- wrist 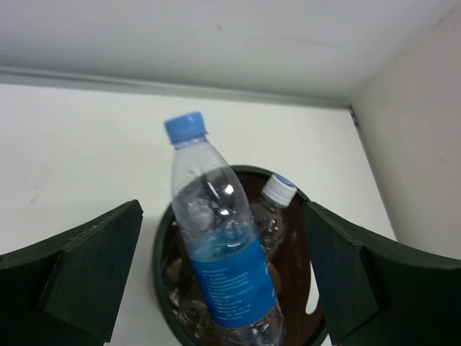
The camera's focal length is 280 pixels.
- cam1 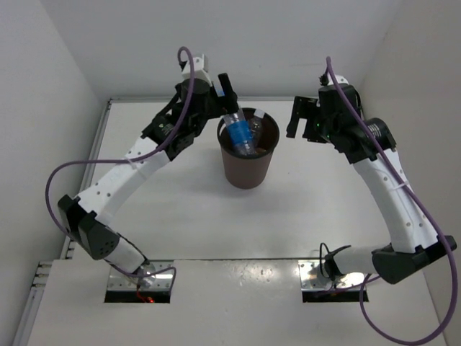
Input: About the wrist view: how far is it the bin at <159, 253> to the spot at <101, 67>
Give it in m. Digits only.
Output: 0.46
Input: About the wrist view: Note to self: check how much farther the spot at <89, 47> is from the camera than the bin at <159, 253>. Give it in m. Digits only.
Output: 0.26
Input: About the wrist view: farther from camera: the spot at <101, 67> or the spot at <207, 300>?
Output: spot at <101, 67>
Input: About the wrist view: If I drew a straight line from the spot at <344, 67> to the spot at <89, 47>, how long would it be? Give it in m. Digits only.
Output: 0.59
